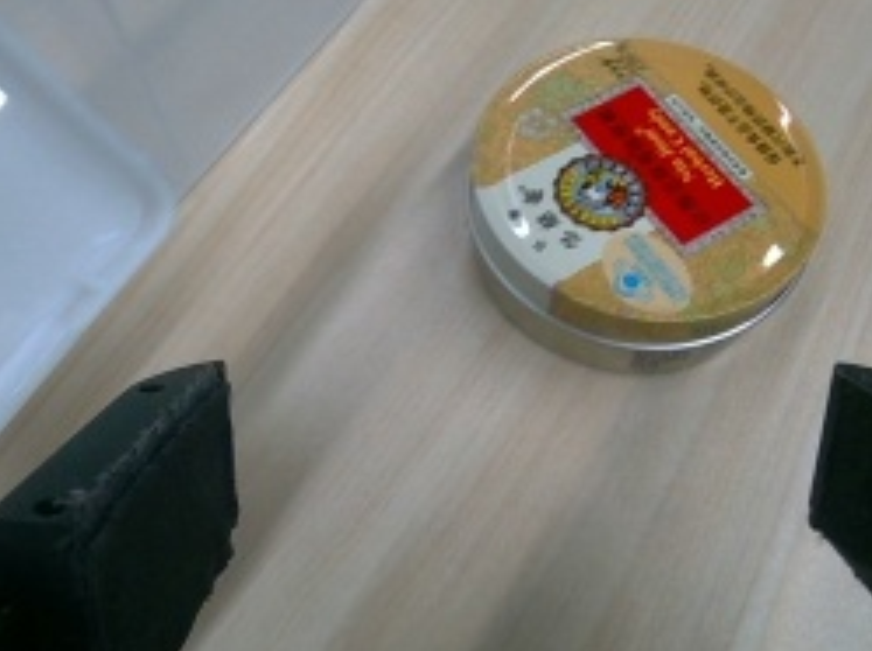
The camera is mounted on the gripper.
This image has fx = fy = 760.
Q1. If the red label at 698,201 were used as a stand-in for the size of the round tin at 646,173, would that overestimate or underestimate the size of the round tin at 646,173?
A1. Underestimate.

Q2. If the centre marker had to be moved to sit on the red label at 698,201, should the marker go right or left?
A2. Right.

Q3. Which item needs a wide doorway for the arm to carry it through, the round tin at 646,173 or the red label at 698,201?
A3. The round tin.

